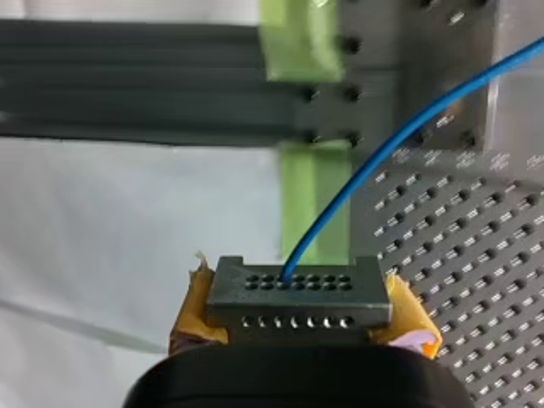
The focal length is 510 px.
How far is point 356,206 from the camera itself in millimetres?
354

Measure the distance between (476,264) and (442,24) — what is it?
6.13 inches

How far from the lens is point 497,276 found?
0.338 metres

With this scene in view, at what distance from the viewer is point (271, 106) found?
0.358 metres

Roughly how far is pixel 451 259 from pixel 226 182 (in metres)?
0.169

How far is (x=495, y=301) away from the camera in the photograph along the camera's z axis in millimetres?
344

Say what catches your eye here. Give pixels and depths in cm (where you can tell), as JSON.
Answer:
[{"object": "thin blue cable", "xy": [405, 136]}, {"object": "white sheet", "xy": [99, 255], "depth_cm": 45.4}, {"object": "green tape", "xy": [315, 182], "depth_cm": 35.8}, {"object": "perforated metal table", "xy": [524, 281], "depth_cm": 33.3}, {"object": "small dark grey rectangular connector", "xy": [298, 293]}]

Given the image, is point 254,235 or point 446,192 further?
point 254,235

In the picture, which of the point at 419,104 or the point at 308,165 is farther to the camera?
the point at 308,165

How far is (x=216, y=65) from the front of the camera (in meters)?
0.363

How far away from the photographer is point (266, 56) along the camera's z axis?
1.111 feet

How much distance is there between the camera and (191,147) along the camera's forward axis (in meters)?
0.384

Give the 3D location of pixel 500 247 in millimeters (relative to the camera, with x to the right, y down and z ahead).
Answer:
(150, 28, 331)

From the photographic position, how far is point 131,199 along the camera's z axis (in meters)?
0.419

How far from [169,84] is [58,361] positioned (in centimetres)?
31.8

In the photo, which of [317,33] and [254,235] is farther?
[254,235]

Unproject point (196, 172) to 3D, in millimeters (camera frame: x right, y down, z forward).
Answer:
(-57, -24, 389)

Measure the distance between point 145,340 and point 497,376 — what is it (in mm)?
301
